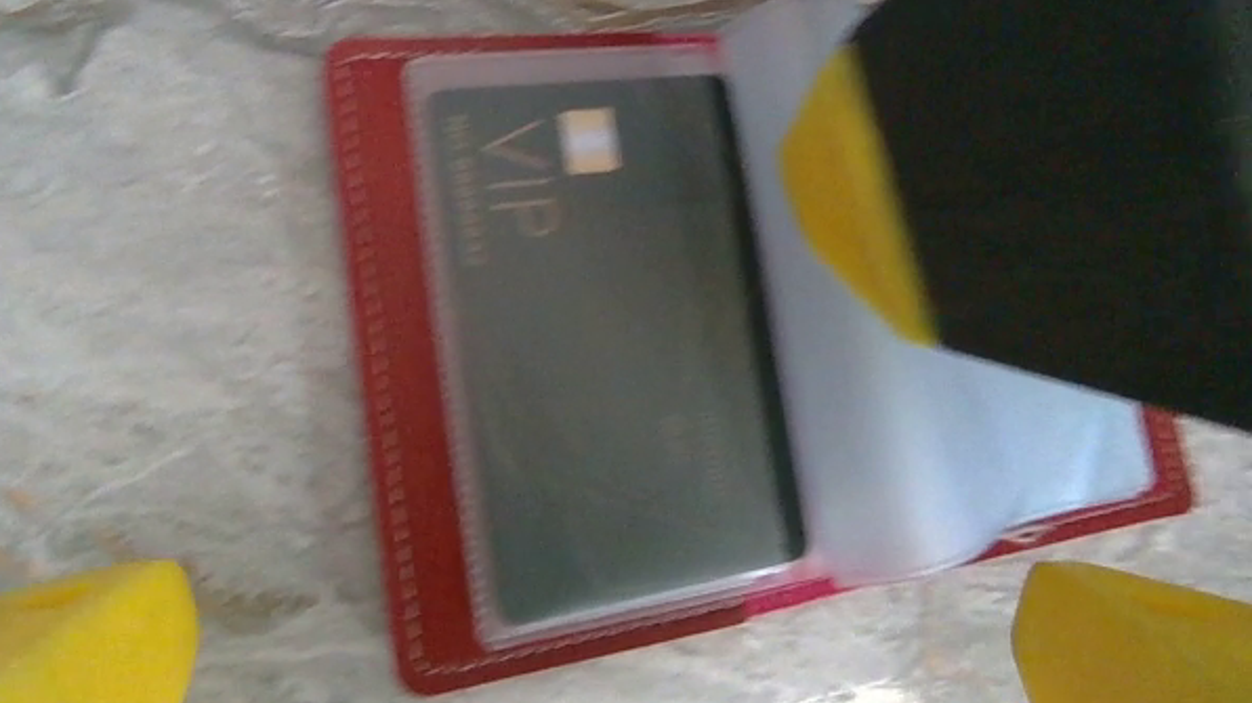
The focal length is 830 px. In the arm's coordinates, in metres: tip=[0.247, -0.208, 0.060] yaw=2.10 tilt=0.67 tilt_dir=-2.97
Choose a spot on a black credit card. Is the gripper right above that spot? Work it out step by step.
Black credit card: at (627, 435)
Spot straight below the gripper: (531, 556)
Gap right in the picture ~ 0.017 m
Gap up in the picture ~ 0.020 m
Picture right, in the arm's axes = (cos(yaw), sin(yaw)) = (cos(2.10), sin(2.10)) = (-0.505, 0.863)
Picture up, in the arm's axes = (-sin(yaw), cos(yaw)) = (-0.863, -0.505)
Move = gap right * picture right + gap up * picture up = 0.017 * (-0.505, 0.863) + 0.020 * (-0.863, -0.505) = (-0.026, 0.005) m
Goal = tip + move = (0.247, -0.208) + (-0.026, 0.005) = (0.221, -0.203) m
Distance to move = sqrt((-0.026)**2 + 0.005**2) = 0.026 m
Lined up (within 0.02 m)? 0.026 >= 0.02, so no
